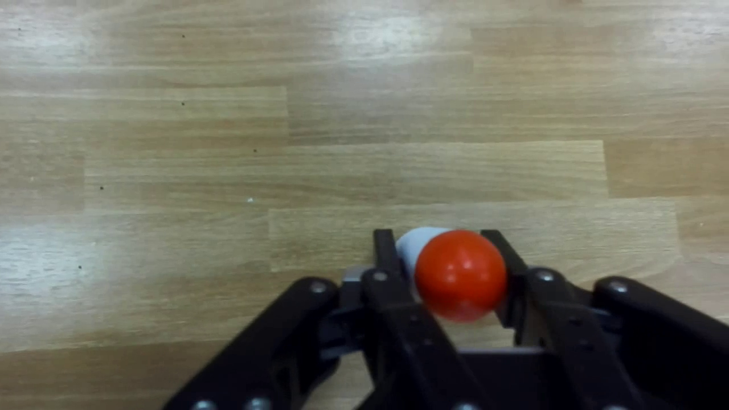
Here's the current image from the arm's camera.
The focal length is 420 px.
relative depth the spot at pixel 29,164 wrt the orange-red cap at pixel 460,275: 4.2 centimeters.
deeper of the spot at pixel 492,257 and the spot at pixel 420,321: The spot at pixel 492,257.
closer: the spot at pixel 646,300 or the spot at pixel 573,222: The spot at pixel 646,300.
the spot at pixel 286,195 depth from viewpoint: 17.9 centimeters.
